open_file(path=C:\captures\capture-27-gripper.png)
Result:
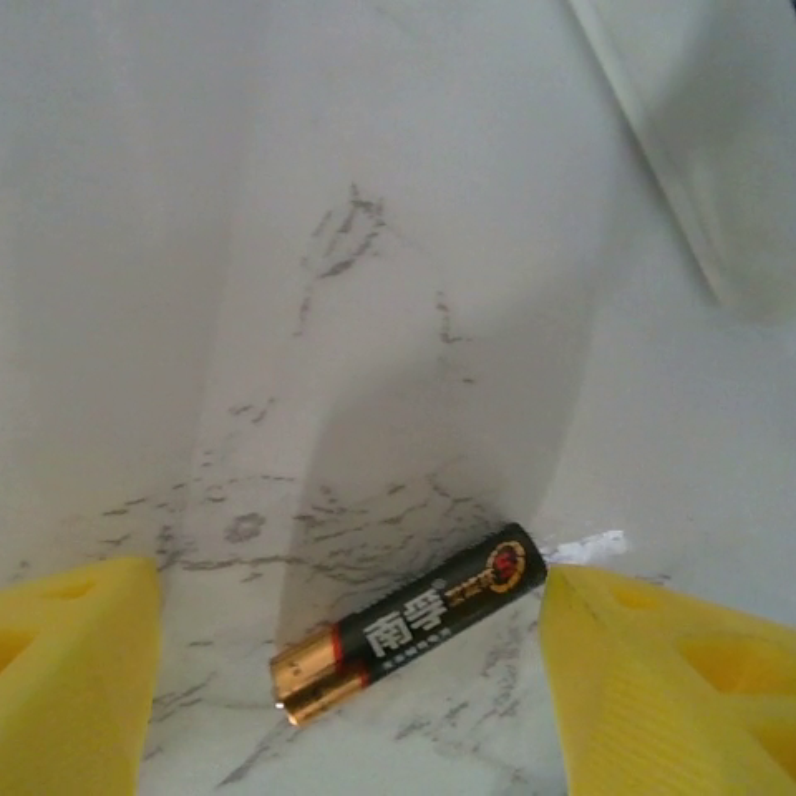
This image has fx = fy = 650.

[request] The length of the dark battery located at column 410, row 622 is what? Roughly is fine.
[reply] 44 mm.
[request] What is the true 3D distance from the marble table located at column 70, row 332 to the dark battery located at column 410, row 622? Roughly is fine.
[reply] 62 mm.
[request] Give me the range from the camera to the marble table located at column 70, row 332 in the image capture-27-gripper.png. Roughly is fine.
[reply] 85 mm.
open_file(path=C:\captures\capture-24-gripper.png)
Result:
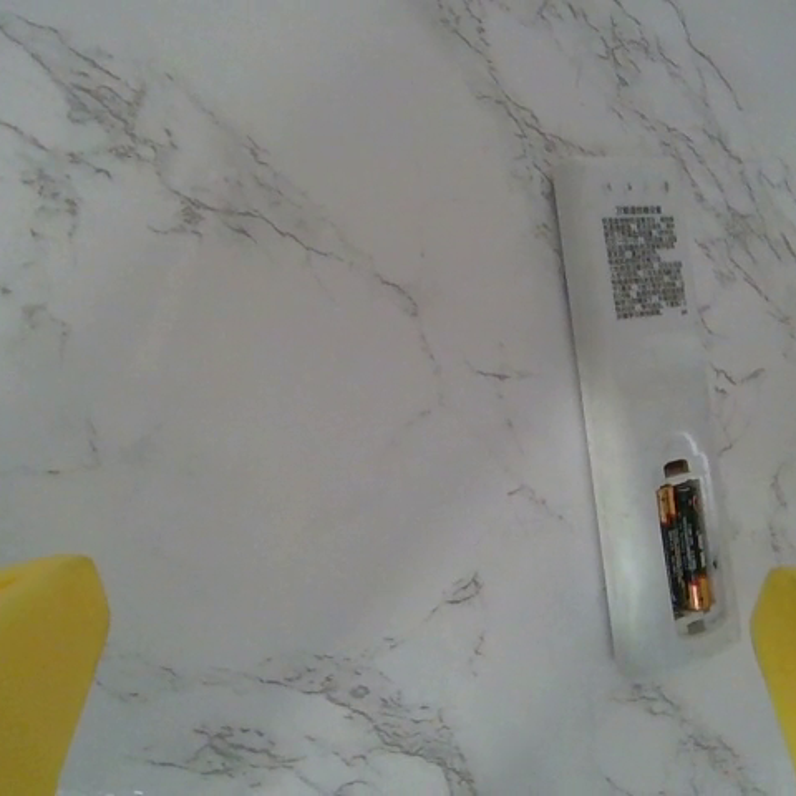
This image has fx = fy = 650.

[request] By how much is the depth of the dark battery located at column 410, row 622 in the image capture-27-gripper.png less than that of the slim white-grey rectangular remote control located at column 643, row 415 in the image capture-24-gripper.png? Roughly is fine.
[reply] 125 mm.
